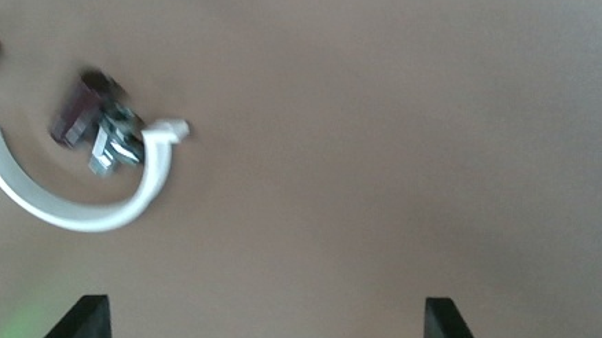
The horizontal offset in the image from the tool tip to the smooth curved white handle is twenty centimetres to the left.
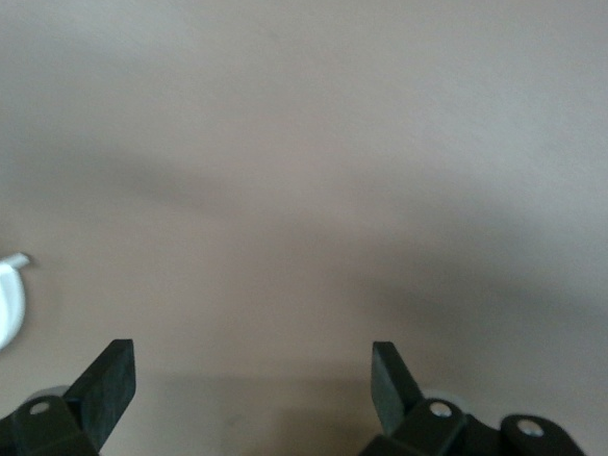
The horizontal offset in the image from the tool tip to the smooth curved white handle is twenty-four centimetres to the left.
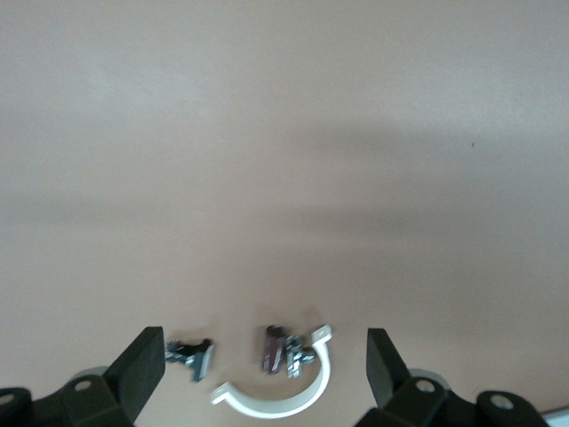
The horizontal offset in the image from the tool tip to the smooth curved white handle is three centimetres to the left.
